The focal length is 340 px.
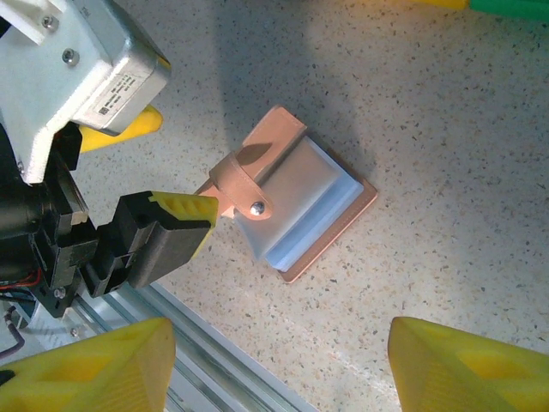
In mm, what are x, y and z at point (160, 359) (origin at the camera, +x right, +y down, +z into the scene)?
(-29, 38, 84)

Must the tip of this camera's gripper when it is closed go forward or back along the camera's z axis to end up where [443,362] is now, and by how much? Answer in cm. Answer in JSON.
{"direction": "back", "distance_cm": 2.9}

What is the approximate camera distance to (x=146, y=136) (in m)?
0.38

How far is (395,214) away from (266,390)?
18.4 centimetres

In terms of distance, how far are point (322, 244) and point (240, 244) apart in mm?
83

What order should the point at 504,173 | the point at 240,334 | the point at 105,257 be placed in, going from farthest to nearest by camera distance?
the point at 240,334 → the point at 504,173 → the point at 105,257

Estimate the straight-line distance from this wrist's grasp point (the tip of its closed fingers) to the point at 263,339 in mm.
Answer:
213

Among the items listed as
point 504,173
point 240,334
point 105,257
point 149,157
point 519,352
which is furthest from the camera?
point 149,157

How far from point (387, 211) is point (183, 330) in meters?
0.23

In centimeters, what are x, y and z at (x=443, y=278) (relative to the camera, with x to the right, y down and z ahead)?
(11.8, 4.8, 23.4)

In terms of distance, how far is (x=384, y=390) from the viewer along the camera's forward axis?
0.24 meters

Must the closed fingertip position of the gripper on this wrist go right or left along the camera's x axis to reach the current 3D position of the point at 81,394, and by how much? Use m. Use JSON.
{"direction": "left", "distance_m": 0.034}

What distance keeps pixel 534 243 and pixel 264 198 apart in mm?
176

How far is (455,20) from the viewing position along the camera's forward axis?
0.808ft

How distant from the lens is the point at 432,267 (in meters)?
0.24

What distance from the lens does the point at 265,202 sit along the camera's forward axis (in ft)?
0.74

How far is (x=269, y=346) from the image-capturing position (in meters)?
0.29

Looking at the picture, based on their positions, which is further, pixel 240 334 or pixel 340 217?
pixel 240 334

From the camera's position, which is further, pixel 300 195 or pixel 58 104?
pixel 300 195

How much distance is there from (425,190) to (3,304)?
56.6 centimetres

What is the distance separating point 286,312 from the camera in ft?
0.93

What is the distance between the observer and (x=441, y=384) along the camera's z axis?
2.54 inches

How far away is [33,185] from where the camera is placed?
0.15 meters

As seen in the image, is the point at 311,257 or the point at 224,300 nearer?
the point at 311,257

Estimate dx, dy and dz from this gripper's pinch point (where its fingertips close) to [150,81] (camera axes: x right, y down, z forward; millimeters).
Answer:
(-53, -88, 45)

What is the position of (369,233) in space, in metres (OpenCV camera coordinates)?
(0.072, 0.018, 0.260)

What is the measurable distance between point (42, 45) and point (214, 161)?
0.21m
